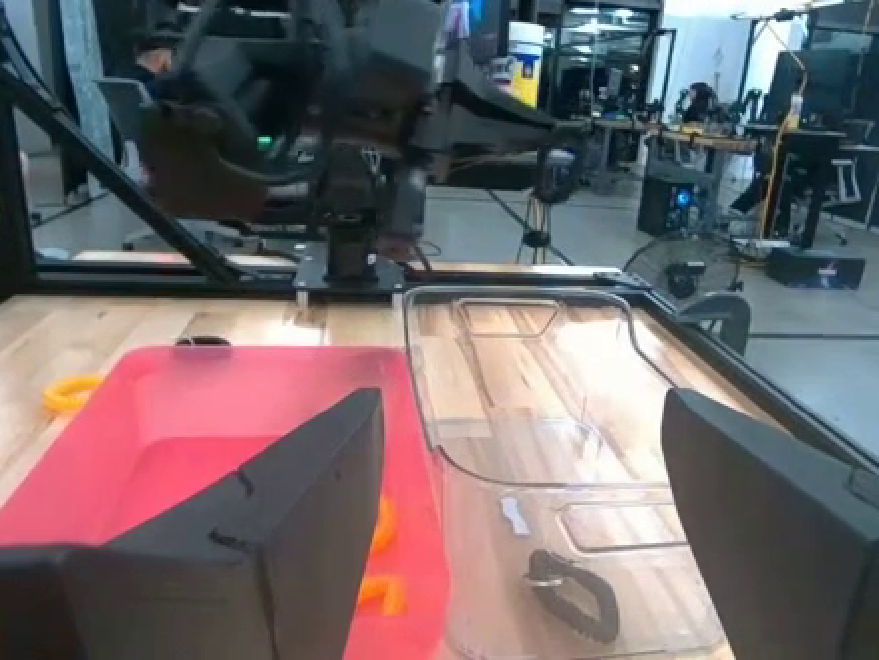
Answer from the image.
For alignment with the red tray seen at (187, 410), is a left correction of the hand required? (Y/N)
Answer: Y
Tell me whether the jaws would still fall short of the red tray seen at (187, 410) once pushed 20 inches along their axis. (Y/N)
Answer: N
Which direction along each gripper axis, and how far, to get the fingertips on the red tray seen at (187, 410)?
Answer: left: 8.0 inches, down: 6.6 inches, forward: 11.5 inches
